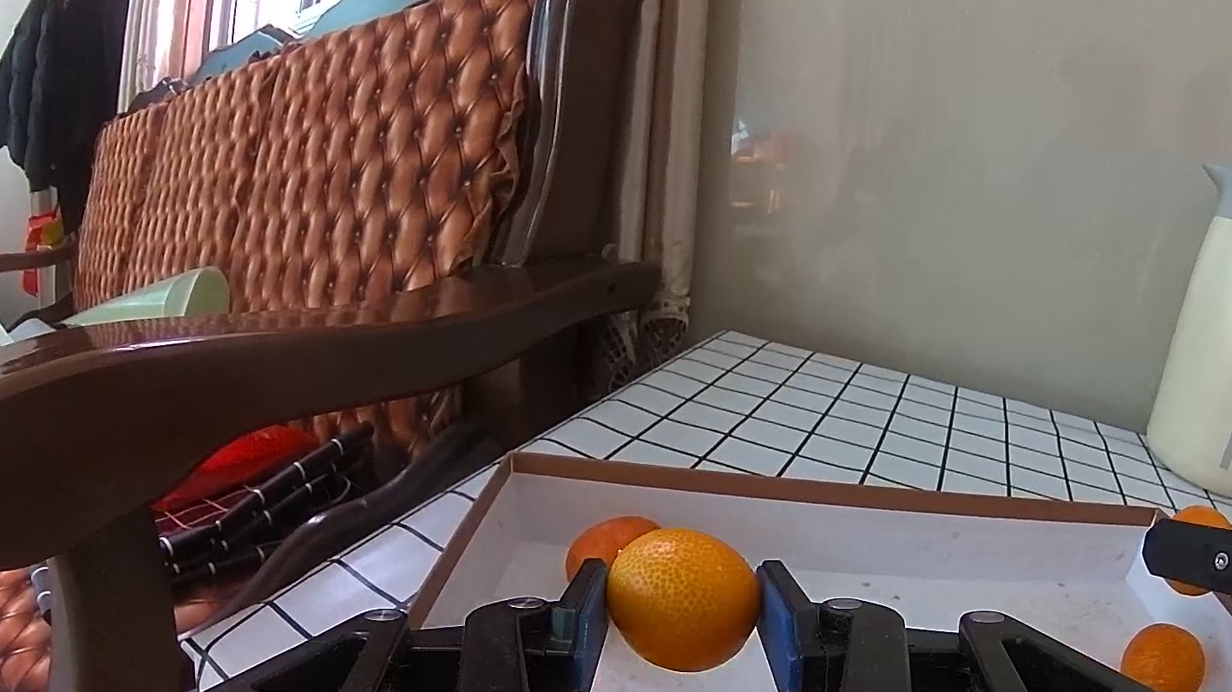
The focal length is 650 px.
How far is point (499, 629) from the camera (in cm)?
9.1
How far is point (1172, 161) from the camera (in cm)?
43.7
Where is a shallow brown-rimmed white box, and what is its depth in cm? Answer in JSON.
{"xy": [1063, 565], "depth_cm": 28.0}
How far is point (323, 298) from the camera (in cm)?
59.2
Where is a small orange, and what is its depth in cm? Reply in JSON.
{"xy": [599, 542], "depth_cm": 24.0}
